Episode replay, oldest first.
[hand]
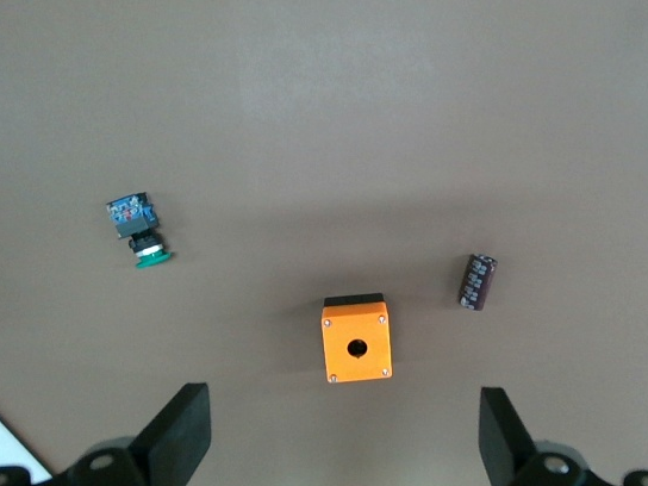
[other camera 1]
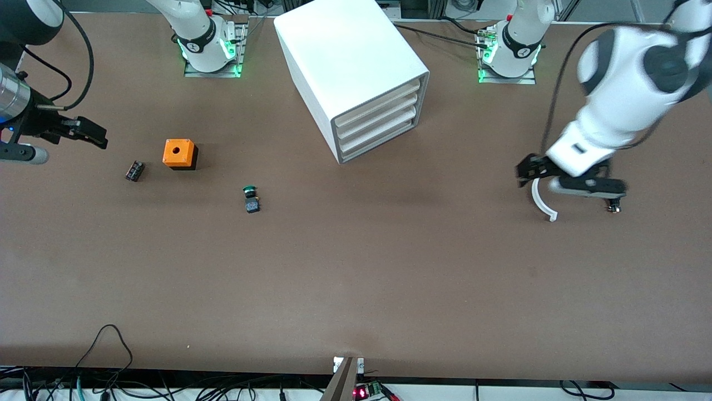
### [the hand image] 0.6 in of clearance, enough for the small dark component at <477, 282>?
No

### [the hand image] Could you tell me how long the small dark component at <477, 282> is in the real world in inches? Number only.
2.6

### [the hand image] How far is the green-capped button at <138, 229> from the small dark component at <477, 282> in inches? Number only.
14.9

